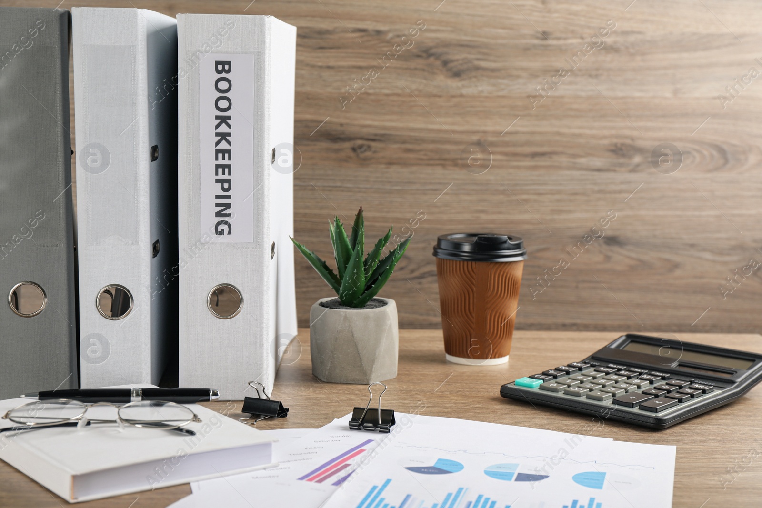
Operator: How far from the black binder clip at <373, 415> is the black plastic cup lid at <480, 247>?
Robot: around 8.4 in
Operator: How far from the takeaway coffee cup at <478, 294> is the concrete geometric planter at <354, 343>?
Robot: around 5.0 in
Operator: How far from the black pen at <132, 395> is the point at <147, 32>?
Robot: around 10.8 in
Operator: How far from the point at <635, 216> is the point at <191, 176>?
Robot: around 20.9 in
Operator: The concrete geometric planter at <354, 343> — depth?
Robot: around 33.1 in
Operator: Estimate how far from the lens the black plastic cup lid at <480, 247> is.
Robot: around 35.0 in
Operator: Out of the black pen at <132, 395> and the takeaway coffee cup at <478, 294>, which is closer in?
Robot: the black pen
